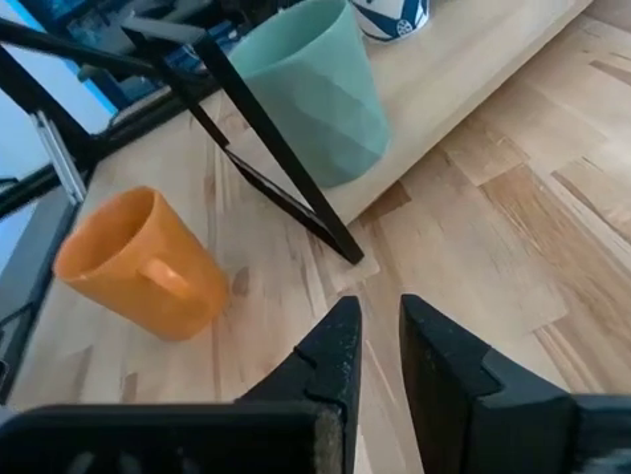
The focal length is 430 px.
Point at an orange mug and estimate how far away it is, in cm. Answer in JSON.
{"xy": [133, 260], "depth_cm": 27.3}
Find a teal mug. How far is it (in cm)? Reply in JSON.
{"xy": [300, 61], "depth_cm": 23.3}
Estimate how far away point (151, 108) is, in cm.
73.4
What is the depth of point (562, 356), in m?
0.214
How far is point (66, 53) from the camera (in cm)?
62.2
